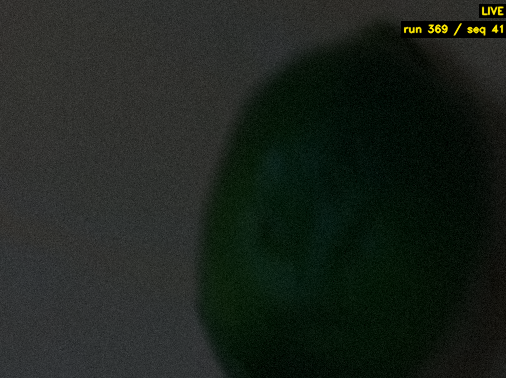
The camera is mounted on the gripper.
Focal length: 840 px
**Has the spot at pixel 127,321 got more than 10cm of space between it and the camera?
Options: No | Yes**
Yes

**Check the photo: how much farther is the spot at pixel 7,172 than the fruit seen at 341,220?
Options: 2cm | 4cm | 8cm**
8cm

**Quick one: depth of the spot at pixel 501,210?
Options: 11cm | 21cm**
21cm

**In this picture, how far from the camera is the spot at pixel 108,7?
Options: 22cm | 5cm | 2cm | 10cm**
22cm

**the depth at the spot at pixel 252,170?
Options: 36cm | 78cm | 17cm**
17cm

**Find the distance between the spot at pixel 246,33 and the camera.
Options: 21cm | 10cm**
21cm

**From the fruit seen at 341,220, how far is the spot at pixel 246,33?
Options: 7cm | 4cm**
7cm

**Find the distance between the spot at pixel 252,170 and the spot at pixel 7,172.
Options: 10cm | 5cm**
10cm

